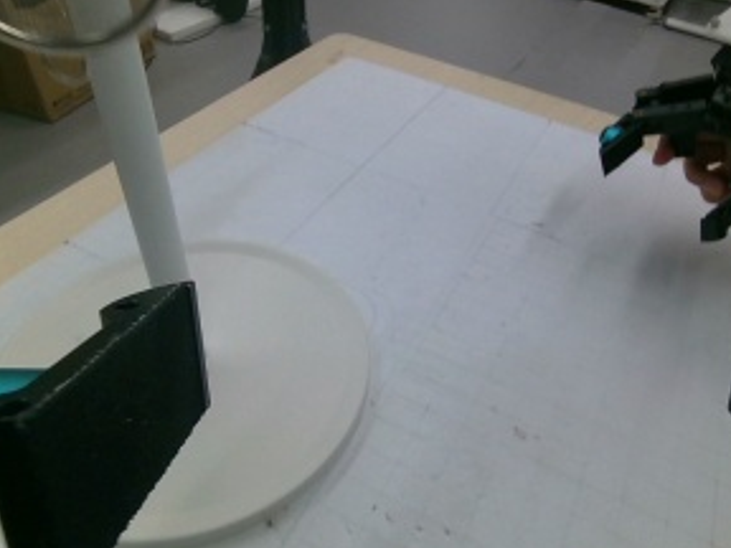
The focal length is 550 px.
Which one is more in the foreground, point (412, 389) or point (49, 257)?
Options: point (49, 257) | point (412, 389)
point (412, 389)
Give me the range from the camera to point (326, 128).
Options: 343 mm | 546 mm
546 mm
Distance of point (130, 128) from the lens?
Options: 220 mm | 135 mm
220 mm
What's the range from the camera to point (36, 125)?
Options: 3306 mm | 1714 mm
1714 mm
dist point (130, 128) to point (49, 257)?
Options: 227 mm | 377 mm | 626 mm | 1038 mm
227 mm
